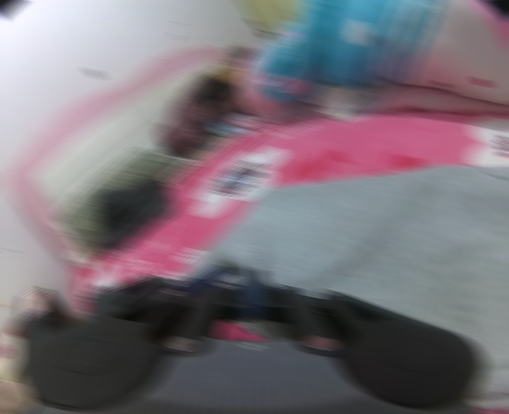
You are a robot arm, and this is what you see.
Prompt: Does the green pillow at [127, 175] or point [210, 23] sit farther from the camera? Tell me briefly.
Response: Farther: point [210, 23]

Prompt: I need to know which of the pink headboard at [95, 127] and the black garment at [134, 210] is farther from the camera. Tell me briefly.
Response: I think the pink headboard.

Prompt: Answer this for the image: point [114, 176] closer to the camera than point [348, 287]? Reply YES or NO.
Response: NO

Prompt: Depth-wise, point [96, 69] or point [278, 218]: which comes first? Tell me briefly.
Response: That's point [278, 218].

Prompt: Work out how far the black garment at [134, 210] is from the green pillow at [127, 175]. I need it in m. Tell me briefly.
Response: Approximately 0.147 m.

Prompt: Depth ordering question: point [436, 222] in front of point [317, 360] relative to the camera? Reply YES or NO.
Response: NO

